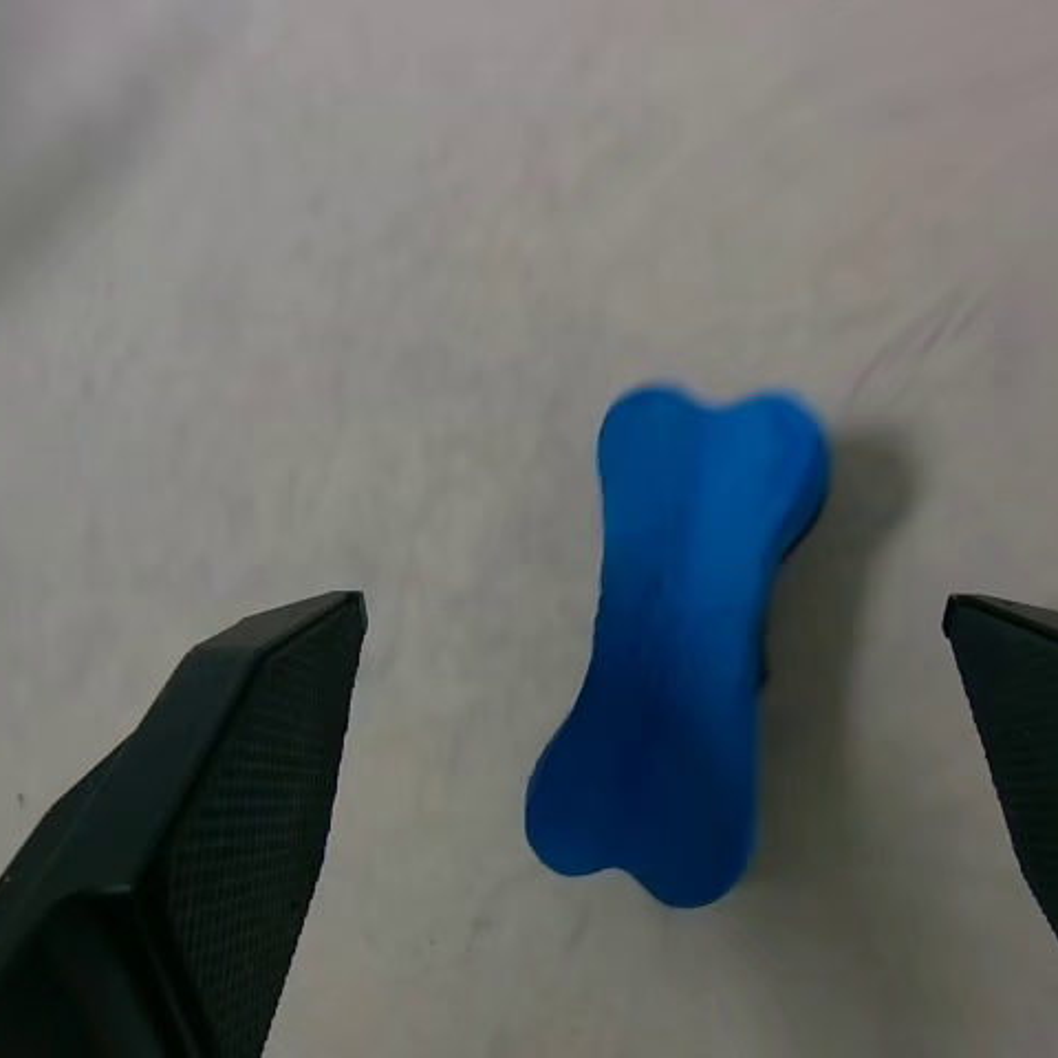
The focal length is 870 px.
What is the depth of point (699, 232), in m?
0.165
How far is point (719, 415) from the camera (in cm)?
13.7
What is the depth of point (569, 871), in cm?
12.6
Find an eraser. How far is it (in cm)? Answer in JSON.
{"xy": [684, 640], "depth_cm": 12.8}
